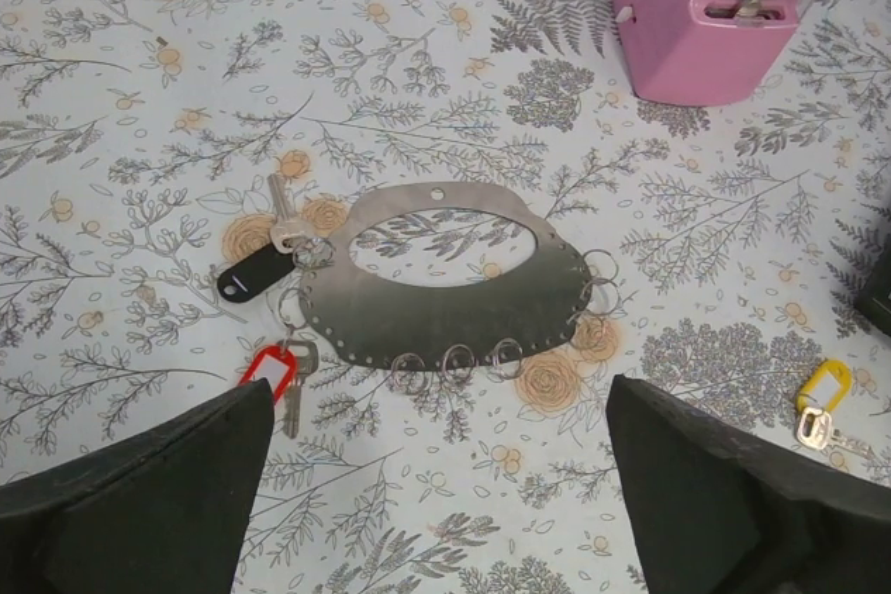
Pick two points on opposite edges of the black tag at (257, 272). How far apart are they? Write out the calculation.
Real size ≈ 4.2 cm
Edges: (221, 296), (286, 254)
Size in the image = √((286 − 221)² + (296 − 254)²) = 77 px
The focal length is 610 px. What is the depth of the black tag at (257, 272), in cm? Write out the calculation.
Depth = focal length × real size ÷ size in the image = 610 × 4.2 ÷ 77 = 33.3 cm
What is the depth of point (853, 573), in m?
0.060
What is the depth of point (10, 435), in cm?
29.2
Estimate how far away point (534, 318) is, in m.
0.358
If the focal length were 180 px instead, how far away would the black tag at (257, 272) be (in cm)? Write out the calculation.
Depth = focal length × real size ÷ size in the image = 180 × 4.2 ÷ 77 = 9.8 cm
